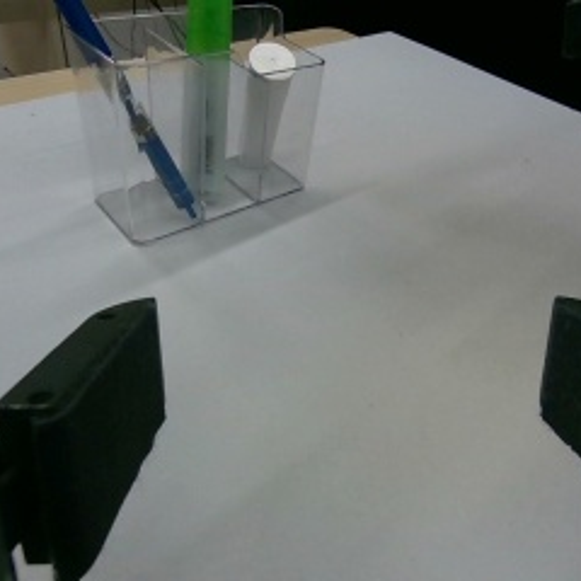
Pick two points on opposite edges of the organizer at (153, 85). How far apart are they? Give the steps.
True size ≈ 13.3 cm
Opposite edges: (86, 137), (318, 97)
Apparent size = sqrt((318 - 86)^2 + (137 - 97)^2) = 235 px
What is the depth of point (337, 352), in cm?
25.8
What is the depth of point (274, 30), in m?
0.33
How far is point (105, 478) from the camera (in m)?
0.07
